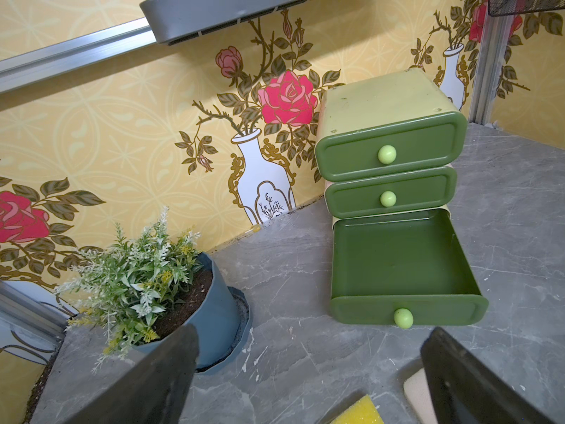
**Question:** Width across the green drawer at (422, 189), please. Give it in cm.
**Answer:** Approximately 5.9 centimetres.

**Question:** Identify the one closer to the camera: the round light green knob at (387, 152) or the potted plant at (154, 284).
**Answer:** The potted plant is the nearer one.

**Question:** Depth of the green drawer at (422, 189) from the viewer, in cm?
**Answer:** That's 34.5 centimetres.

